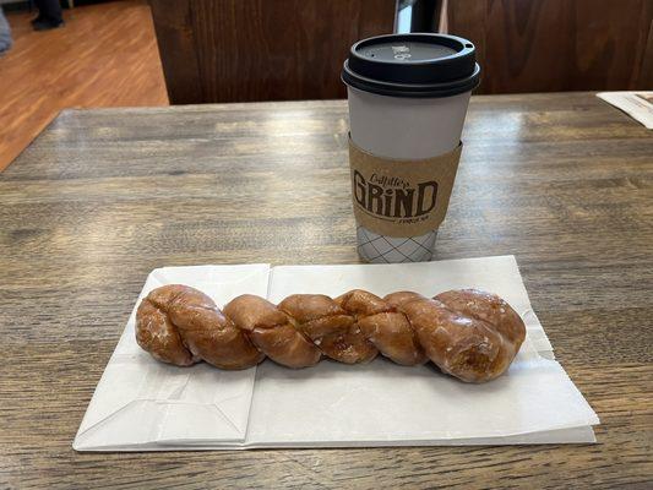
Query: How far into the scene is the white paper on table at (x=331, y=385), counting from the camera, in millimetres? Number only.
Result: 421
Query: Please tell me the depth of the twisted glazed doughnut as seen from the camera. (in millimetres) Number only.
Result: 425
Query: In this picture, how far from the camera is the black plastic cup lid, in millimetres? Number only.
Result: 414
